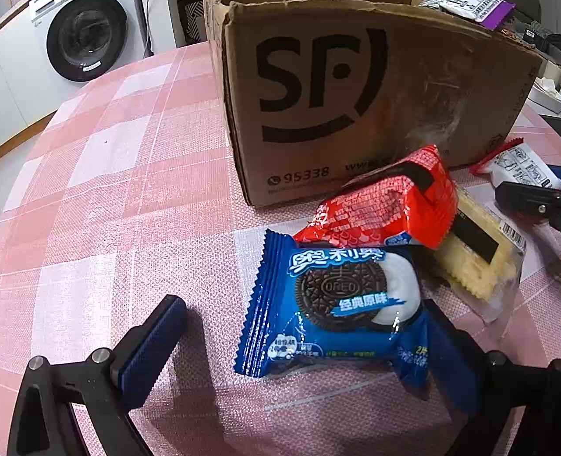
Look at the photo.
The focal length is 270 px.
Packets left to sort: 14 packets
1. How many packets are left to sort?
14 packets
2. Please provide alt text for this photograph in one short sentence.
A gripper reaches towards a blue Oreo packet beside other snacks and a cardboard box.
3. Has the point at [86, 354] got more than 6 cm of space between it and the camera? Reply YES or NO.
YES
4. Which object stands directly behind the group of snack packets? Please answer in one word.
Box
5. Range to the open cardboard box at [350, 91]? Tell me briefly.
11.4 cm, roughly.
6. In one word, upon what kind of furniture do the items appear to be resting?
Table
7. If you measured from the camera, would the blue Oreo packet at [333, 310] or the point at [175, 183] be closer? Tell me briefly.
the blue Oreo packet at [333, 310]
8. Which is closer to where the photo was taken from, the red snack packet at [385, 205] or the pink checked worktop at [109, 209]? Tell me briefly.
The red snack packet is closer.
